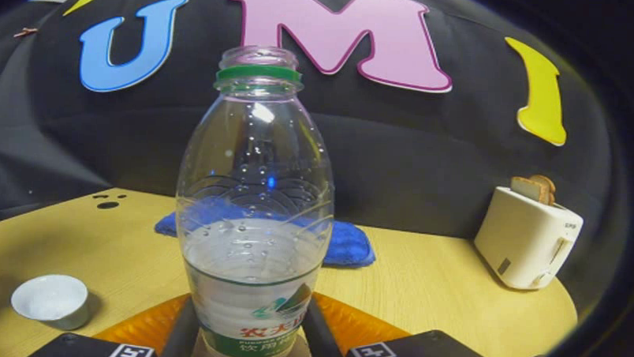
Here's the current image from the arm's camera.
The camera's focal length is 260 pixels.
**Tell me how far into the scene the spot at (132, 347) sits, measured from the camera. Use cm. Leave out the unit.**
5.4

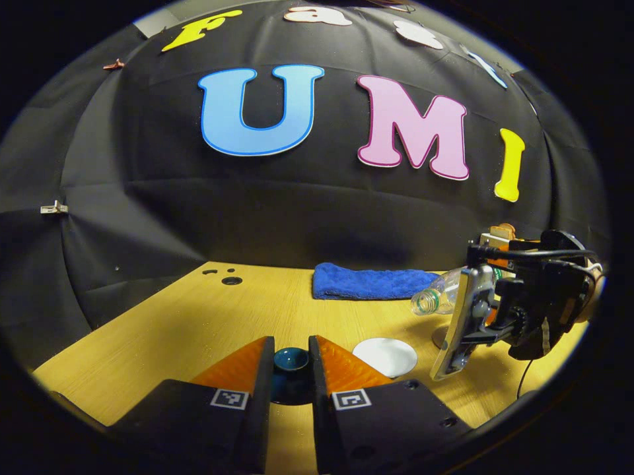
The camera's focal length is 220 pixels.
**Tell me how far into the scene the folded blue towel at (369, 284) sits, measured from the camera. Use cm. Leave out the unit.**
48.2

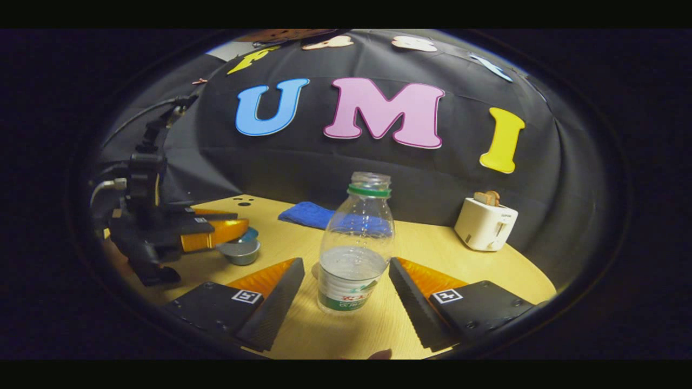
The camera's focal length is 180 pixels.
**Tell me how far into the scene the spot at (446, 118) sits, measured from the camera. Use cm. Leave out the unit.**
47.2

